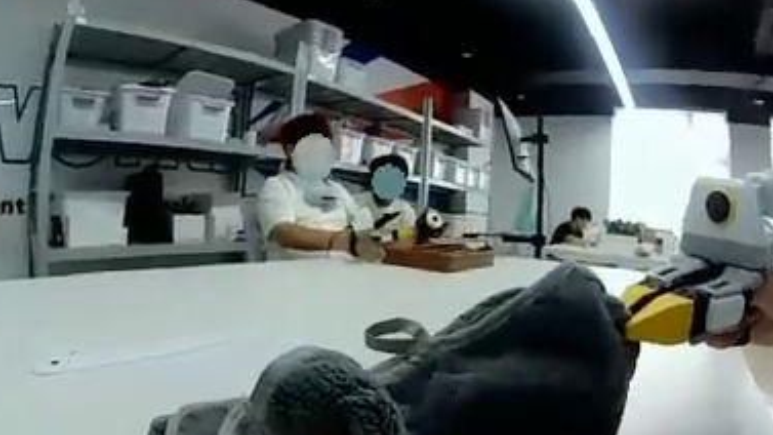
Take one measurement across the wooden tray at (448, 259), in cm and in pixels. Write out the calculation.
True size ~ 37.1 cm
Edges: (386, 258), (493, 258)
Size in pixels = 493 - 386 = 107 px
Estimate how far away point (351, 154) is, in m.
3.284
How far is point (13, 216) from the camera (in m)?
1.890
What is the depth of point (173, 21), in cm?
250.2
